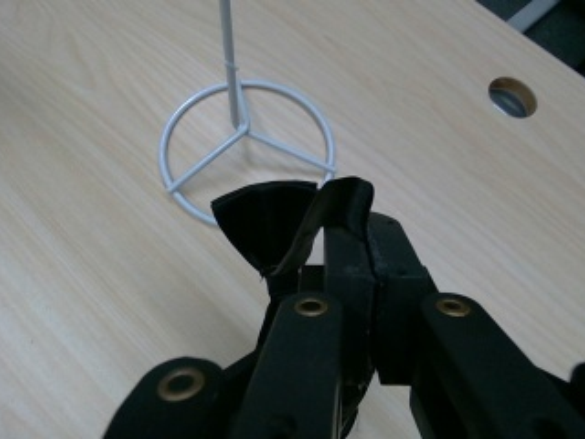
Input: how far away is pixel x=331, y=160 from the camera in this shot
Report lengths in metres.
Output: ~0.31 metres
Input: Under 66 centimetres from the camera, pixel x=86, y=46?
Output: yes
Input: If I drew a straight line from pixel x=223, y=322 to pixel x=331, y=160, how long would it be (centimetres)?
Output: ~15 centimetres
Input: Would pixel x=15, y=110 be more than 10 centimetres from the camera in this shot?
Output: yes
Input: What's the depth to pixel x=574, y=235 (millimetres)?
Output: ~310 millimetres
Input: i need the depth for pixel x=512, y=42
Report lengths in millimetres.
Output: ~389 millimetres
